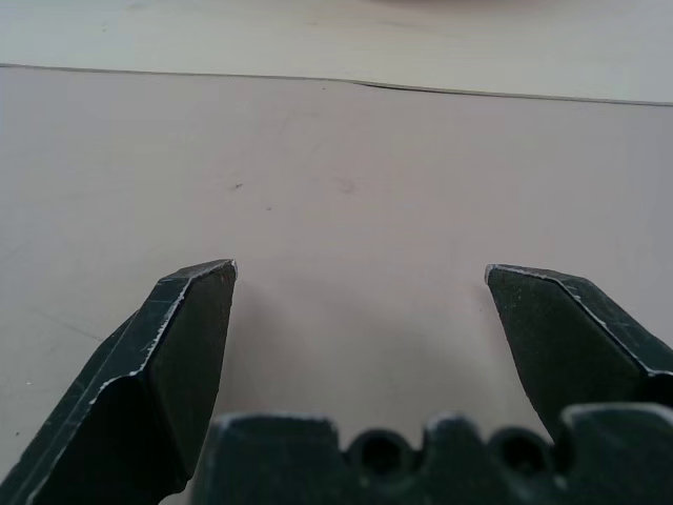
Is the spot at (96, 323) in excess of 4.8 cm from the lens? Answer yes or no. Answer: Yes.
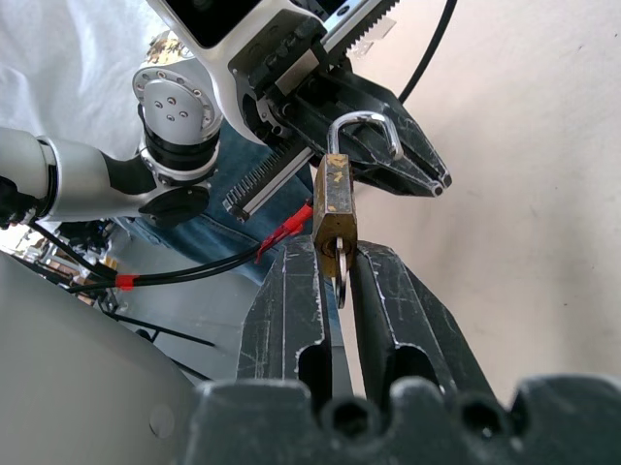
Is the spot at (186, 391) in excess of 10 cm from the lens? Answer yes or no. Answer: Yes.
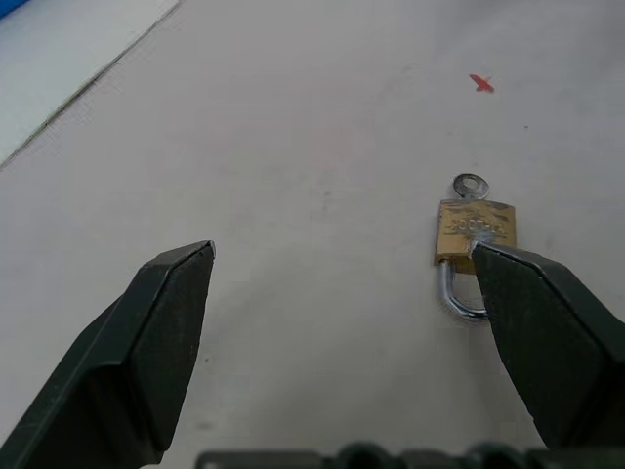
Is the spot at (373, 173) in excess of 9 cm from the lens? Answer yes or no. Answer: Yes.
